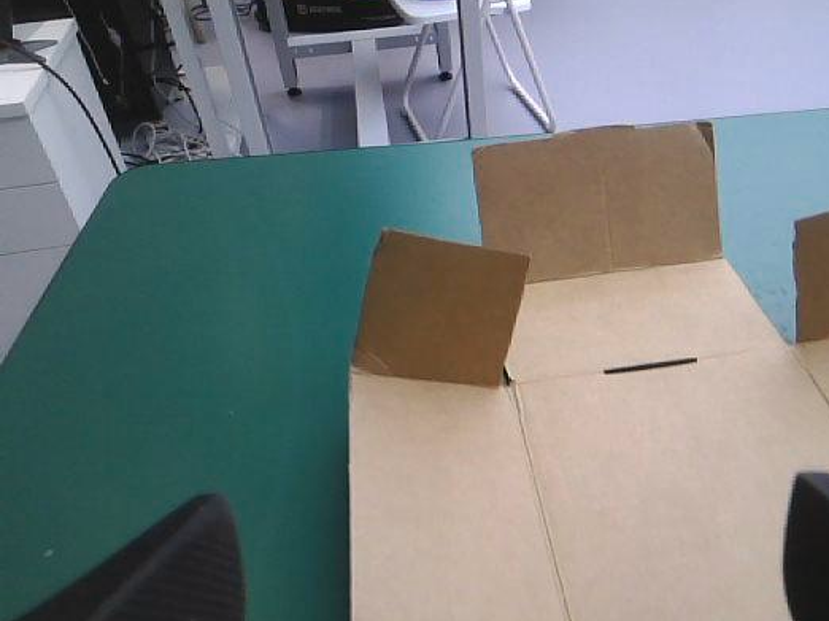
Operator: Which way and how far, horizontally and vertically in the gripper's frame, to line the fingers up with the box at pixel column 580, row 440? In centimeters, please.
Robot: right by 4.5 centimeters and down by 14.0 centimeters
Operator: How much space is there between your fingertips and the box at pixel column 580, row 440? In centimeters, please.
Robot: roughly 32.5 centimeters
